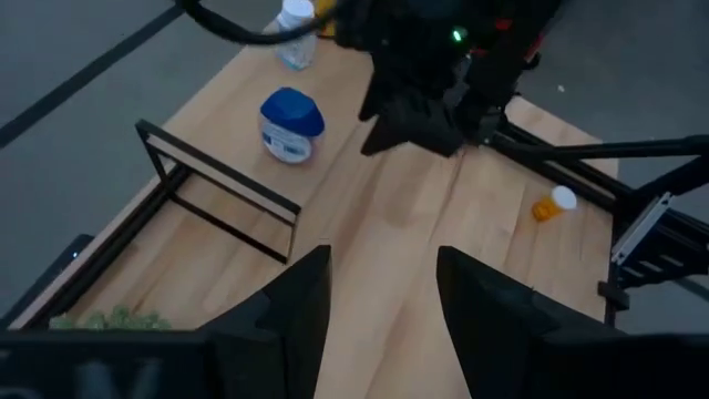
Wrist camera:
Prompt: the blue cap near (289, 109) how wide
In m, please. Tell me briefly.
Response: In reality, the blue cap near (289, 109) is 0.042m wide.

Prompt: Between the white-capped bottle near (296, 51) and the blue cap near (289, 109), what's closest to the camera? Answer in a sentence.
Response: The nearer to the camera, of the white-capped bottle near (296, 51) and the blue cap near (289, 109), is the blue cap.

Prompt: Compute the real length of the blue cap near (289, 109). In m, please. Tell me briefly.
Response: Tip to tip, the blue cap near (289, 109) measures about 0.064m.

